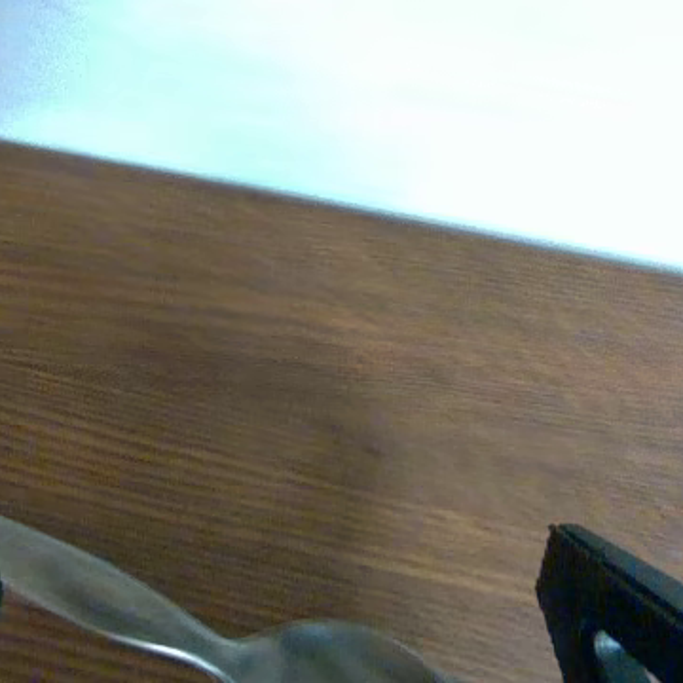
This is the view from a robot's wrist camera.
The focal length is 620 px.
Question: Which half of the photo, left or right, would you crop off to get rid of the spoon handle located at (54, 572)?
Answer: left

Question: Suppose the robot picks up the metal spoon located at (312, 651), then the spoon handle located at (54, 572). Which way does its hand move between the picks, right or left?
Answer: left

